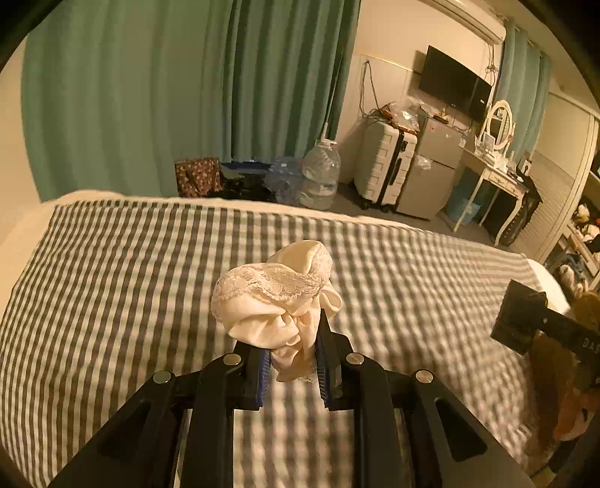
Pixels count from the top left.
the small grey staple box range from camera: no small grey staple box visible
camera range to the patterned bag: 1.31m
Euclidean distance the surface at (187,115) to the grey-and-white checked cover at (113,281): 1.31m
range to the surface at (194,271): 0.27m
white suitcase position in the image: (382,164)
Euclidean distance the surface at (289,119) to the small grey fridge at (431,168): 1.17m
